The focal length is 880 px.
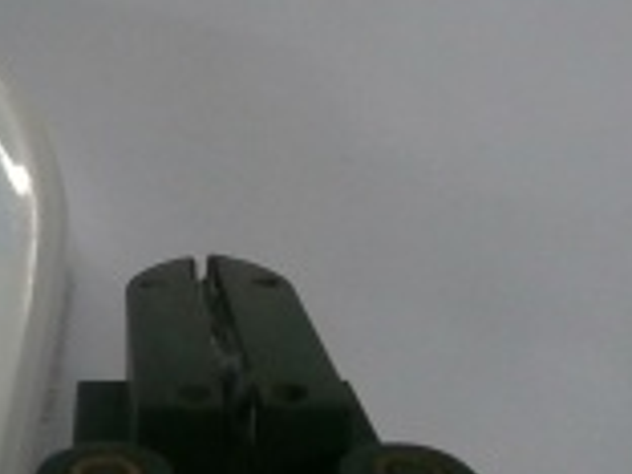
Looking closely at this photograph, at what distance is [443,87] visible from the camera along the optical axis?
194 mm

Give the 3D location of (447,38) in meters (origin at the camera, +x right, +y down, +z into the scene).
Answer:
(0.026, -0.041, 0.197)

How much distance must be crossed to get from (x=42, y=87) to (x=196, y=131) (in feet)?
0.111

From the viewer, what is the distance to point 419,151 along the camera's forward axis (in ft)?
0.624

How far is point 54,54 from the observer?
0.181 meters

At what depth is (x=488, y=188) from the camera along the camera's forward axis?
19.1 cm

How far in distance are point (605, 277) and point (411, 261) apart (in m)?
0.039

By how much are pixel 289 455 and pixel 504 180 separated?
123 mm

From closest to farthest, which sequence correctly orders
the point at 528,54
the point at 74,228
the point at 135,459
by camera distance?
the point at 135,459, the point at 74,228, the point at 528,54

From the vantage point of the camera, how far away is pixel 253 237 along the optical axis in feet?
0.593

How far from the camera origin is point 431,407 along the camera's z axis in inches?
7.10

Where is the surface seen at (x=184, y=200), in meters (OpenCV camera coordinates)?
(-0.027, -0.007, 0.180)

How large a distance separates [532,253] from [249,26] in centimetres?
7.4

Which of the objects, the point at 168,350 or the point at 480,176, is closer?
the point at 168,350

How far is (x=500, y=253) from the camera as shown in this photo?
18.9cm

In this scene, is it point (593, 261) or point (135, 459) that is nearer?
point (135, 459)

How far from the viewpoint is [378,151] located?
189 mm

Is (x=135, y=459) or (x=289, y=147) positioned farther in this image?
(x=289, y=147)

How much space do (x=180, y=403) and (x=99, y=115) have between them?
0.114m

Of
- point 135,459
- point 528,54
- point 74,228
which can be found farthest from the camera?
point 528,54

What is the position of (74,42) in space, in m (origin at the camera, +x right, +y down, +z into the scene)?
(-0.051, -0.041, 0.182)

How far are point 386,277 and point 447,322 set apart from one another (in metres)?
0.015

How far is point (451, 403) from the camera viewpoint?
18.1 centimetres
